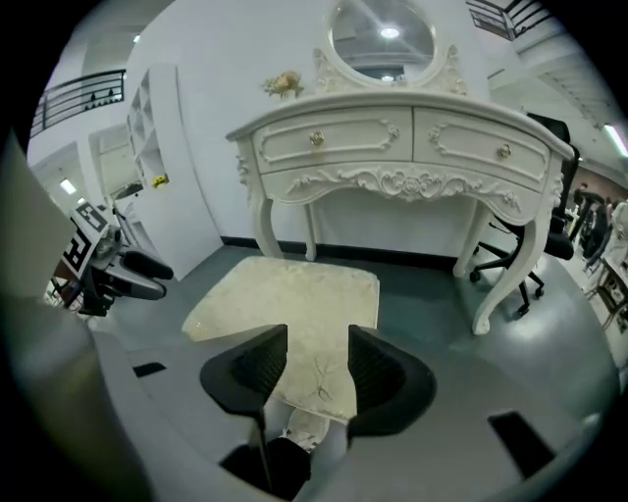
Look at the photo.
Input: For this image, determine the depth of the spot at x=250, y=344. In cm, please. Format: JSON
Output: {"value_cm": 6.6}
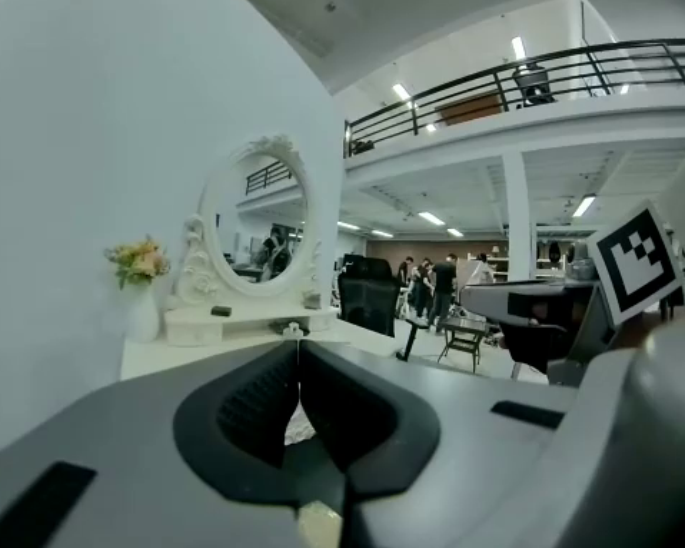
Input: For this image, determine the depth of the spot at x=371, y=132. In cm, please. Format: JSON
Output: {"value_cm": 349.3}
